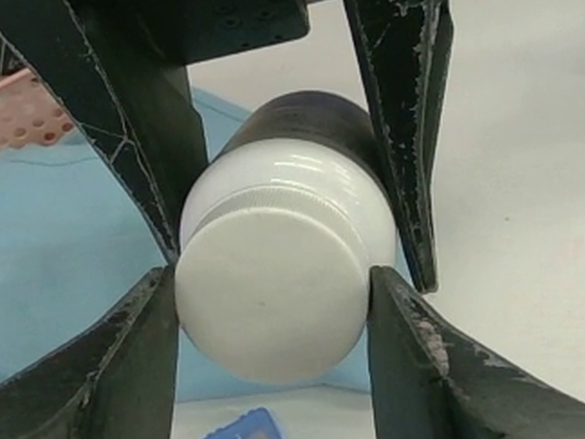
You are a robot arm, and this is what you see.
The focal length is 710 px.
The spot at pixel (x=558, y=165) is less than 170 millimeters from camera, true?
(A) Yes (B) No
B
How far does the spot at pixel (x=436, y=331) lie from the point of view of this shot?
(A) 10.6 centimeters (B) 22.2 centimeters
A
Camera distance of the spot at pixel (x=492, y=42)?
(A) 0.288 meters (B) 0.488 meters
B
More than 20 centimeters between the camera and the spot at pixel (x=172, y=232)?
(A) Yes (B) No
B
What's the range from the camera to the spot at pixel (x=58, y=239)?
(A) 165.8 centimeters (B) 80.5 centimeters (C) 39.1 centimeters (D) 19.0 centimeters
C
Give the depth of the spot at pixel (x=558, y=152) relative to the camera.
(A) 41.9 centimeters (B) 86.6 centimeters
A
